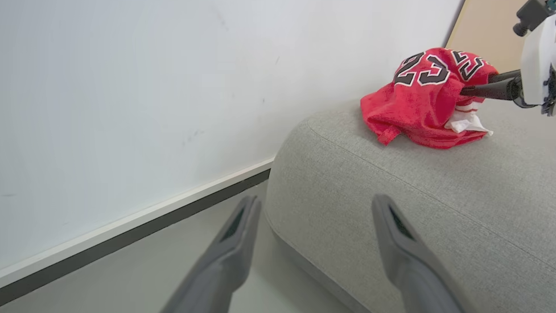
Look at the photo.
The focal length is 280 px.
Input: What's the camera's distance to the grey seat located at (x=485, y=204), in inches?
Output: Looks like 12.5 in.
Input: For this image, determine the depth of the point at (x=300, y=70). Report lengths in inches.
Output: Its depth is about 29.4 in.
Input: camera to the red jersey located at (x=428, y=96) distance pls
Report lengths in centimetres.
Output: Somewhere near 37.5 cm.
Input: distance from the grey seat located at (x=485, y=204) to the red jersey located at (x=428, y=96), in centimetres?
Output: Just about 16.4 cm.
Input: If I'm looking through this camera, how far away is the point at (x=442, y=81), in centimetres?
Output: The camera is 37.3 cm from the point at (x=442, y=81).
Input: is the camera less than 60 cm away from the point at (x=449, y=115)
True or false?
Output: true
